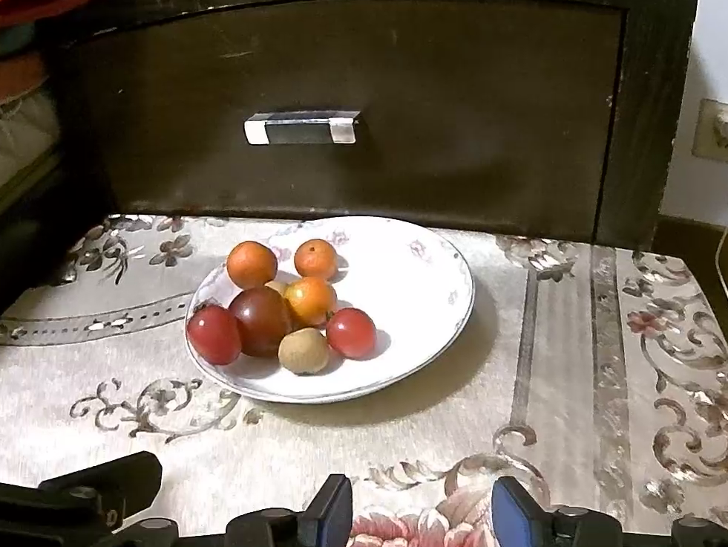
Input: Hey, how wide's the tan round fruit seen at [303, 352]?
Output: Somewhere near 29 millimeters.
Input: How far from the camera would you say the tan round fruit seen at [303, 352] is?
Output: That's 302 millimeters.
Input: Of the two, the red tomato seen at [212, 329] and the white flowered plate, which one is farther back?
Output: The white flowered plate is the more distant one.
